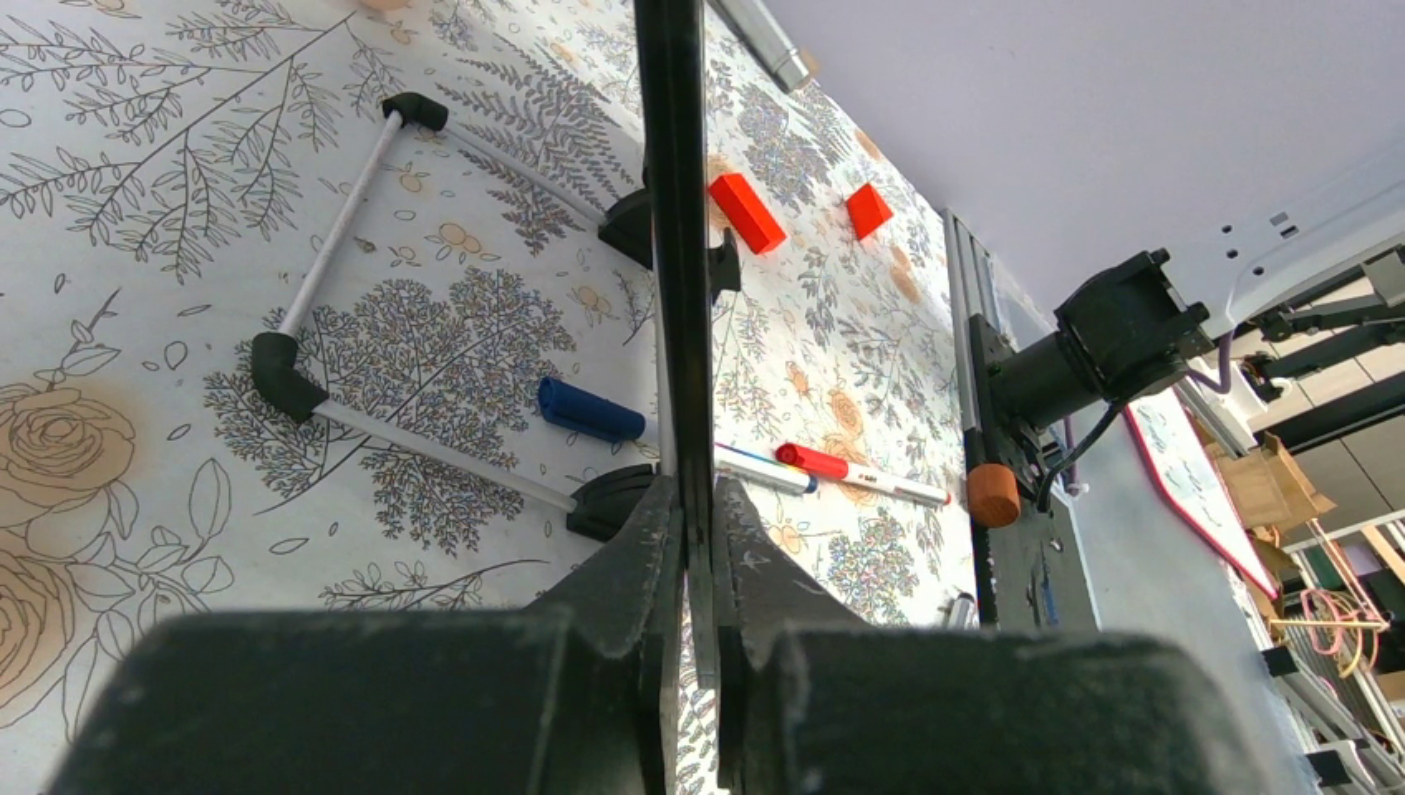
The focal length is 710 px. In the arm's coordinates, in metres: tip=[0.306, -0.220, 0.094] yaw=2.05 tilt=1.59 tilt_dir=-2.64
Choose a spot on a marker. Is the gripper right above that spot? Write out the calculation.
Marker: at (817, 462)
Where the gripper would land: (499, 633)
Gap right in the picture ≈ 0.137 m
Gap up in the picture ≈ 0.122 m
Picture right, in the arm's axes = (cos(yaw), sin(yaw)) = (cos(2.05), sin(2.05)) = (-0.461, 0.887)
Picture up, in the arm's axes = (-sin(yaw), cos(yaw)) = (-0.887, -0.461)
Move = gap right · picture right + gap up · picture up = 0.137 · (-0.461, 0.887) + 0.122 · (-0.887, -0.461) = (-0.171, 0.065) m
New position = tip + move = (0.306, -0.220) + (-0.171, 0.065) = (0.135, -0.155) m
Length of the move = √((-0.171)² + 0.065²) = 0.183 m
Lined up (within 0.02 m)? 0.183 ≥ 0.02, so no
